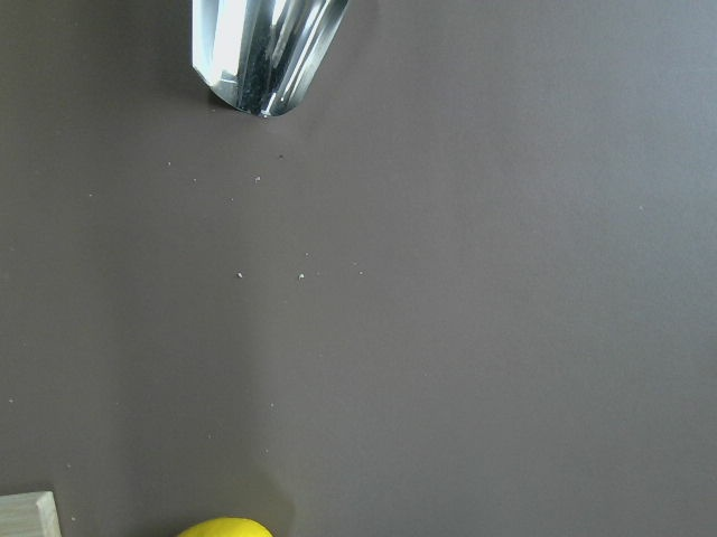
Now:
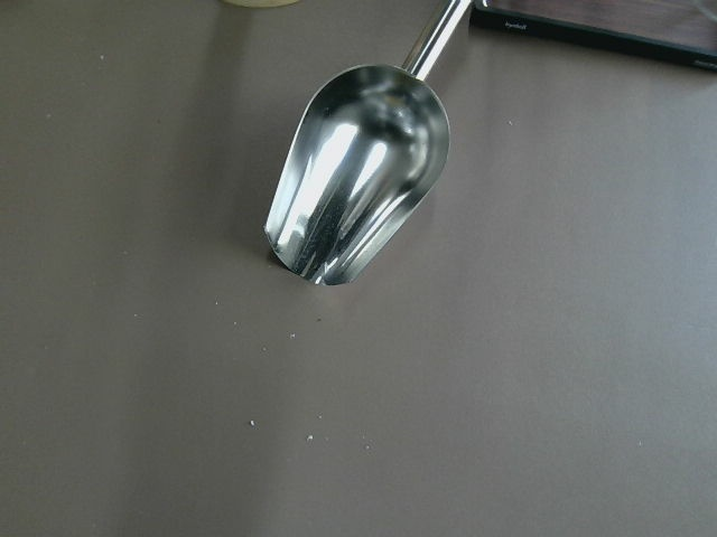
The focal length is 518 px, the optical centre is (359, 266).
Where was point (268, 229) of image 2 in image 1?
[196, 65]
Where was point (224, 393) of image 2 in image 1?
[204, 252]
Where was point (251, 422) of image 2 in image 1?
[238, 274]
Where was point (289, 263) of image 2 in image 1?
[233, 101]
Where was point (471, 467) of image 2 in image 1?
[469, 268]
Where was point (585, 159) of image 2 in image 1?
out of view
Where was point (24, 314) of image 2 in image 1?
out of view
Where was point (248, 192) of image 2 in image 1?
[167, 32]
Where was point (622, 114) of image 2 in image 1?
out of view
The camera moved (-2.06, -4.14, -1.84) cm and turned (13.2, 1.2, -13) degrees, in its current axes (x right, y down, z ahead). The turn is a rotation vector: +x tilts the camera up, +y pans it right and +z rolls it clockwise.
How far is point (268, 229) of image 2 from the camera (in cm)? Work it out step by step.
Same point in image 1: (196, 65)
Lens distortion: small
Without the rotation = (196, 65) rotated by (-13.2, -1.2, 13) degrees = (229, 161)
Shift in y = 161 − 229 = -68 px
Pixels from centre = 161 − 266 = -105 px
Depth = (focal length × move down − pixels from centre × move ahead) / shift = (518 × (-4.14) − (-105) × (-1.84)) / (-68) = (-2144.52 − 193.2) / (-68) = -2337.72 / (-68) = 34.4 cm
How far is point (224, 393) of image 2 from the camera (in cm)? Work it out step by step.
Same point in image 1: (204, 252)
Lens distortion: small
Without the rotation = (204, 252) rotated by (-13.2, -1.2, 13) degrees = (184, 335)
Shift in y = 335 − 393 = -58 px
Pixels from centre = 335 − 266 = 69 px
Depth = (focal length × move down − pixels from centre × move ahead) / shift = (518 × (-4.14) − 69 × (-1.84)) / (-58) = (-2144.52 − (-126.96)) / (-58) = -2017.56 / (-58) = 34.8 cm
